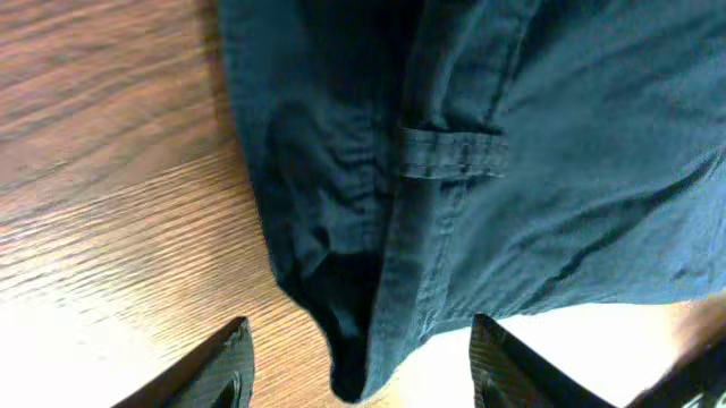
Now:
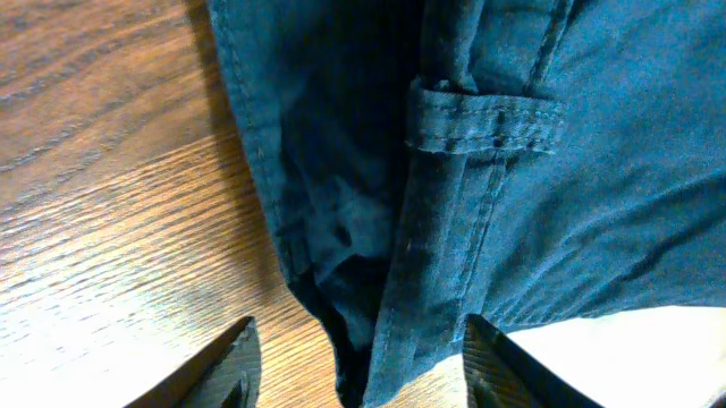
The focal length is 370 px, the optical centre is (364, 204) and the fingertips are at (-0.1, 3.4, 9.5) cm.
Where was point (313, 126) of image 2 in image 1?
[301, 147]
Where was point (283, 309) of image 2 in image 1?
[262, 306]
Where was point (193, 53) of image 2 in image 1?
[200, 88]
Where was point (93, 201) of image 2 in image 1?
[103, 208]
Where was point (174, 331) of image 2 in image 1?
[163, 324]
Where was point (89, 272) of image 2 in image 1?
[93, 270]
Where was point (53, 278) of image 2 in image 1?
[61, 274]
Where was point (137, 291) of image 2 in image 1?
[135, 288]
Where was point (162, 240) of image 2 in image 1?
[160, 243]
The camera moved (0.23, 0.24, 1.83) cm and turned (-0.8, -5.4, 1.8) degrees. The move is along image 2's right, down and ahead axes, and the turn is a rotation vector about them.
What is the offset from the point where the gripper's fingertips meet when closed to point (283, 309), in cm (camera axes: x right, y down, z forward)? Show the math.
Match in image 1: (262, 306)
Lens distortion: small
Corrected for the turn = (262, 306) rotated by (0.8, 5.4, -1.8) degrees = (302, 301)
Parallax in x = 302 - 283 = 19 px
Pixels from centre = 302 - 364 = -62 px
Depth = (focal length * move right - pixels from centre * move ahead) / parallax = (370 * 0.23 - (-62) * 1.83) / 19 = (85.1 - (-113.46)) / 19 = 198.56 / 19 = 10.5 cm
Right of the camera = (x - centre x) * depth / focal length = (283 - 364) * 10.5 / 370 = -2.3 cm
Down from the camera = (y - centre y) * depth / focal length = (309 - 204) * 10.5 / 370 = 3.0 cm
From the fingertips = (right, down, depth) - fingertips = (-2.3, 3.0, 10.5) - (-0.1, 3.4, 9.5) = (-2.2, -0.4, 1.0) cm
Would the fingertips close on that exact spot? maybe
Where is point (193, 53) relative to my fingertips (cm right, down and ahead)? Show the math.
Match in image 1: (200, 88)
Lens distortion: small
Corrected for the turn = (200, 88) rotated by (0.8, 5.4, -1.8) degrees = (236, 91)
Parallax in x = 236 - 193 = 43 px
Pixels from centre = 236 - 364 = -128 px
Depth = (focal length * move right - pixels from centre * move ahead) / parallax = (370 * 0.23 - (-128) * 1.83) / 43 = (85.1 - (-234.24)) / 43 = 319.34 / 43 = 7.4 cm
Right of the camera = (x - centre x) * depth / focal length = (193 - 364) * 7.4 / 370 = -3.4 cm
Down from the camera = (y - centre y) * depth / focal length = (53 - 204) * 7.4 / 370 = -3.0 cm
From the fingertips = (right, down, depth) - fingertips = (-3.4, -3.0, 7.4) - (-0.1, 3.4, 9.5) = (-3.3, -6.4, -2.1) cm
Would the fingertips close on that exact spot? no
